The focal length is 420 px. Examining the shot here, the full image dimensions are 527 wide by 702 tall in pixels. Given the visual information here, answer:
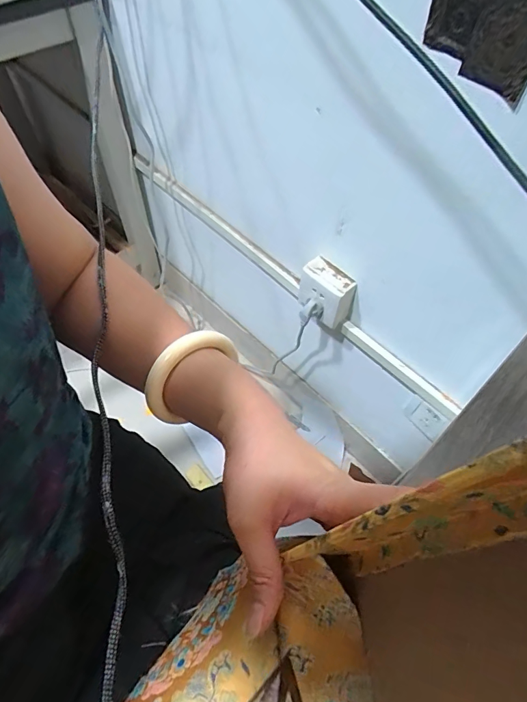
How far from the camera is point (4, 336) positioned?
20.1cm

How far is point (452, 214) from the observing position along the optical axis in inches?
18.48

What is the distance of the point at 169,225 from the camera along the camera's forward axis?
3.210 feet

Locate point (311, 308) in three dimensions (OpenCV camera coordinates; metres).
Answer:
(0.080, -0.070, 0.708)

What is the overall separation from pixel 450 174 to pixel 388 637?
15.79 inches

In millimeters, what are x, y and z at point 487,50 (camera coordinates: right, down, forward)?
(194, -258, 376)

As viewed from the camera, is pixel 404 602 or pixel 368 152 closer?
pixel 404 602

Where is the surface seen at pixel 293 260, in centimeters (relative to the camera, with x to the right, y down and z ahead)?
(5.4, -15.9, 76.1)

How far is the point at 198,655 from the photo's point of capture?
23.6 cm

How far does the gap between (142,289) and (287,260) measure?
46.6 cm

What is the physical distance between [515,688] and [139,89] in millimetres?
909

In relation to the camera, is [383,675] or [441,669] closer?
[441,669]

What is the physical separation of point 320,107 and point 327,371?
18.88 inches

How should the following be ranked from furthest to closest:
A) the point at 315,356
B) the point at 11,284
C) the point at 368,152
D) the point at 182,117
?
the point at 315,356, the point at 182,117, the point at 368,152, the point at 11,284

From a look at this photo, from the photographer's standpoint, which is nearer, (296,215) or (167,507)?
(167,507)

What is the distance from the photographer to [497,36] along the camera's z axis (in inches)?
13.56

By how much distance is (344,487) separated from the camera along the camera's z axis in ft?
0.691

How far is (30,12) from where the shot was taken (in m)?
0.713

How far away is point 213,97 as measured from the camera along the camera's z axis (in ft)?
2.135

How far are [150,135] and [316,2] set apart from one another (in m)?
0.458

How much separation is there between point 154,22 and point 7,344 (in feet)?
2.163

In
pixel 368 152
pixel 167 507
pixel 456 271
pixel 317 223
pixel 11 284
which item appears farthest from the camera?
pixel 317 223

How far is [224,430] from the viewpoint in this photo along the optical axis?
25.8 cm
